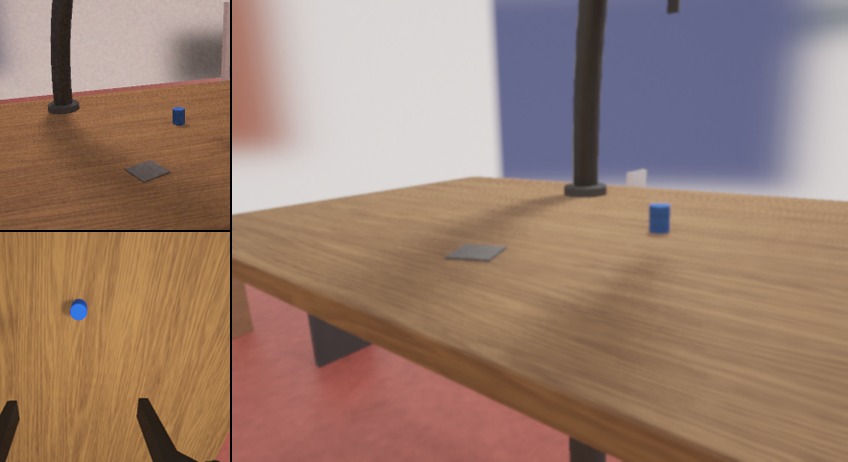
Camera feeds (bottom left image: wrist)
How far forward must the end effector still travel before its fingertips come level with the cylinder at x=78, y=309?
252 millimeters more.
